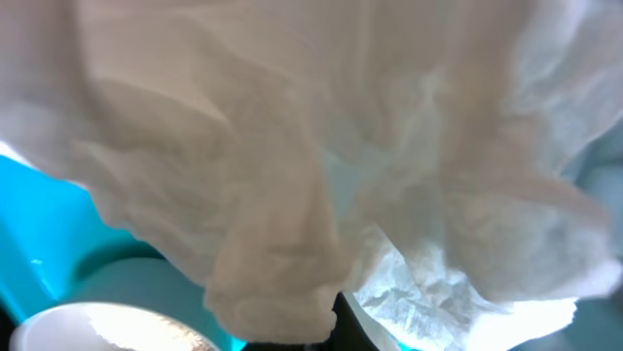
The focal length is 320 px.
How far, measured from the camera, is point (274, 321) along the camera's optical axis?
64 millimetres

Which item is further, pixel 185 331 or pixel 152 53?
pixel 185 331

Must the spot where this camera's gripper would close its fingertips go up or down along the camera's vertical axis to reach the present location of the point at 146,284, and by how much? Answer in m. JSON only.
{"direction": "down", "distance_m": 0.024}

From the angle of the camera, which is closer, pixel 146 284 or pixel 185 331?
pixel 146 284

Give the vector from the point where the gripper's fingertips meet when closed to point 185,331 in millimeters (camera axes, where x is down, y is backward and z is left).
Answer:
(68, -112, 83)

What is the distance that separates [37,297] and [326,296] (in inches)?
9.48

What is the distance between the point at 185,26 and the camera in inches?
4.66

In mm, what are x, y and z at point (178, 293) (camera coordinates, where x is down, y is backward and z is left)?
(63, -171, 73)

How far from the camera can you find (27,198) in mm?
177

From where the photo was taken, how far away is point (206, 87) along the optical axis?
126 millimetres

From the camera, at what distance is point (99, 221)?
0.603 ft

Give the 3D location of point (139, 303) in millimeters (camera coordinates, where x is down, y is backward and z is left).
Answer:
(62, -154, 85)

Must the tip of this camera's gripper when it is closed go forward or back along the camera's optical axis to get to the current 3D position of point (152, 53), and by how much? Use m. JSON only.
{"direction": "forward", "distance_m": 0.026}

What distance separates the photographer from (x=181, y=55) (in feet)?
0.401

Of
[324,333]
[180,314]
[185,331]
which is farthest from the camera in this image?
[185,331]

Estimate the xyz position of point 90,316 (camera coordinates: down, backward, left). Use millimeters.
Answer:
(92, -206, 147)

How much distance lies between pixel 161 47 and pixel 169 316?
0.125 m

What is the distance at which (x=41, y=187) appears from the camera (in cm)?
17.4

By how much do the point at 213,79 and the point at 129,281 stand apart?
118mm

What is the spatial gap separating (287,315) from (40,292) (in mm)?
237

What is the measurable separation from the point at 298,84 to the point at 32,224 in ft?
0.606

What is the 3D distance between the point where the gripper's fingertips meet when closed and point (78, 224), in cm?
16.6

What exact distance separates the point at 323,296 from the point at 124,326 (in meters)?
0.199

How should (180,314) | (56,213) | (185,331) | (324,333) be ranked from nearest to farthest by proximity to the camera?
1. (324,333)
2. (180,314)
3. (56,213)
4. (185,331)

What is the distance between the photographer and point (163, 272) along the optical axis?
179 mm

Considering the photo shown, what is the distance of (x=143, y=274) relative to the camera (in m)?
0.174
